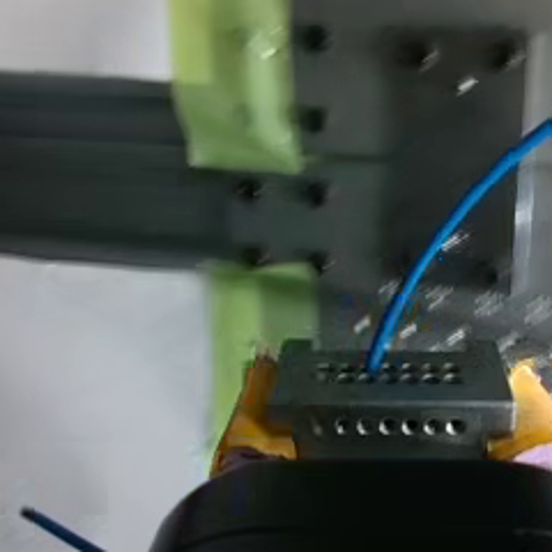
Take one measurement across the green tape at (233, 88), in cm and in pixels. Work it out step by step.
True size ≈ 5.0 cm
Opposite edges: (173, 90), (292, 84)
Size in the image = √((292 - 173)² + (90 - 84)²) = 119 px
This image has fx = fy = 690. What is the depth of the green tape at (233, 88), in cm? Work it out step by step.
Distance from the camera = focal length × true size / size in the image = 690 × 5.0 / 119 = 29.0 cm
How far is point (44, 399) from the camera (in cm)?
35.1
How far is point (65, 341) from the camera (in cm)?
33.8
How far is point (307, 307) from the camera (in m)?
0.297
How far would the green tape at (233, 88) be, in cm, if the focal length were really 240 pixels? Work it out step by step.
Distance from the camera = focal length × true size / size in the image = 240 × 5.0 / 119 = 10.1 cm
